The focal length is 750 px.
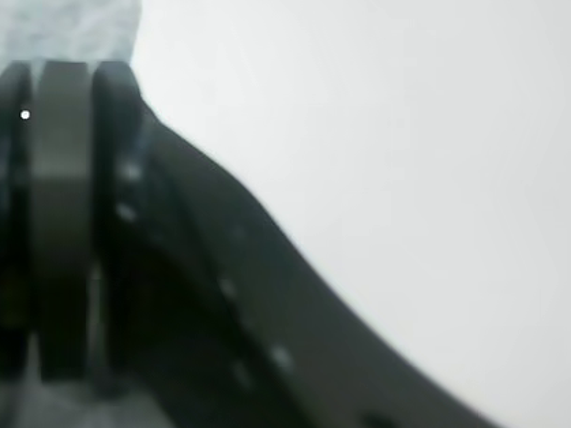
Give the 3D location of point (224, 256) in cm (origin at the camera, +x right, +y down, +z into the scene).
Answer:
(-0.7, 0.4, 7.9)

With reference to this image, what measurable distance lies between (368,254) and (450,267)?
0.020 meters

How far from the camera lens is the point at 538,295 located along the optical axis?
0.630ft

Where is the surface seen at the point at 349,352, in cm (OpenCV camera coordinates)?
(0.5, 1.2, 7.0)

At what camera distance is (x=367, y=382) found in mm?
67

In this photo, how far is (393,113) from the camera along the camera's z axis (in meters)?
0.180

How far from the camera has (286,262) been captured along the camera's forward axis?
8.2 cm

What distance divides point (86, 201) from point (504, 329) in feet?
0.412

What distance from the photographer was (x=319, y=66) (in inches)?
6.87

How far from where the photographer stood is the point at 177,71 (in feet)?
0.542

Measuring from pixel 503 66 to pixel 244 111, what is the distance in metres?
0.062

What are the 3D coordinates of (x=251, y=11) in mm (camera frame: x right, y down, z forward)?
(-8, -46, 169)

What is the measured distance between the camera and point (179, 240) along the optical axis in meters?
0.083

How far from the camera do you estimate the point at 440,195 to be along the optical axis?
18.4 centimetres

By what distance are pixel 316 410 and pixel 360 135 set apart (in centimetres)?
12.2

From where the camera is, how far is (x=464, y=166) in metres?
0.185
